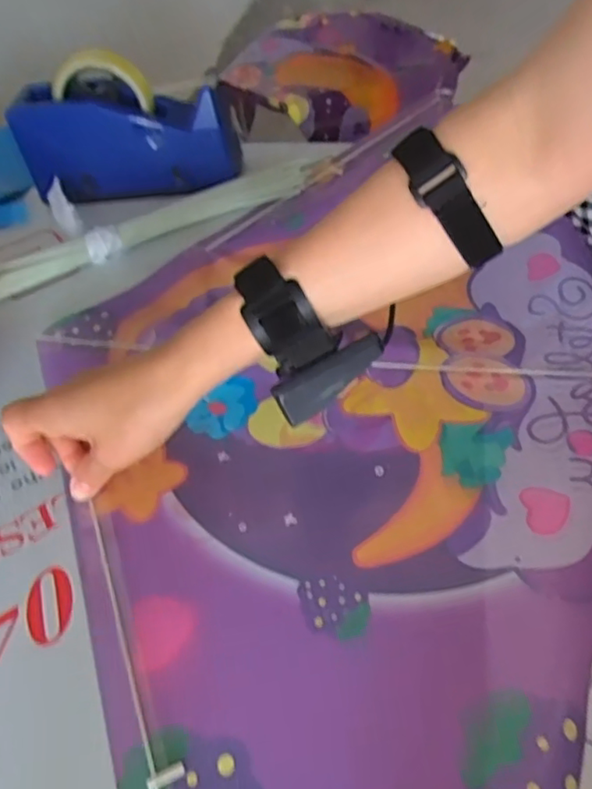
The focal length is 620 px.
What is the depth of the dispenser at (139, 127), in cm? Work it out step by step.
Opposite edges: (9, 128), (228, 109)
Physical size: about 21.3 cm
Size in pixels = sqrt((228 - 9)^2 + (128 - 109)^2) = 220 px
Distance from the camera = focal length * physical size / size in pixels = 620 * 21.3 / 220 = 60.0 cm
